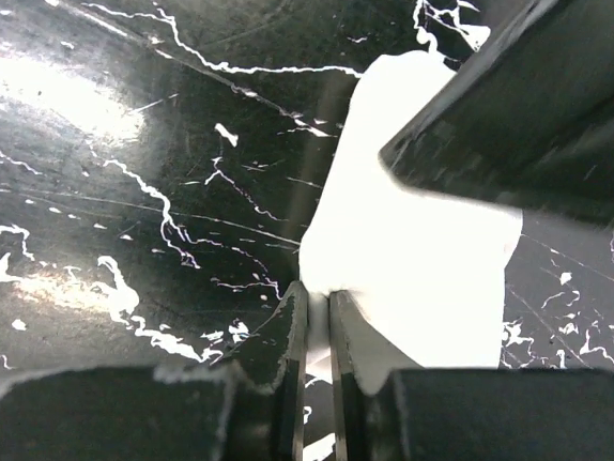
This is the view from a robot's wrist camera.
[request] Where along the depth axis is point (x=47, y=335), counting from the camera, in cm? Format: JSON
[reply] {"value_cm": 13.4}
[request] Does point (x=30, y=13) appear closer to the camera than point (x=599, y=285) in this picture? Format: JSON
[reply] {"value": true}
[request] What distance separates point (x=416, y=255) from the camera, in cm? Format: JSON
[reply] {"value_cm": 15.2}
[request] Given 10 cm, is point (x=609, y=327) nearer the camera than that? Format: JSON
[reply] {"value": false}
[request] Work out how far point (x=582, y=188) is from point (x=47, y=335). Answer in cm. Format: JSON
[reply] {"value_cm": 15.2}
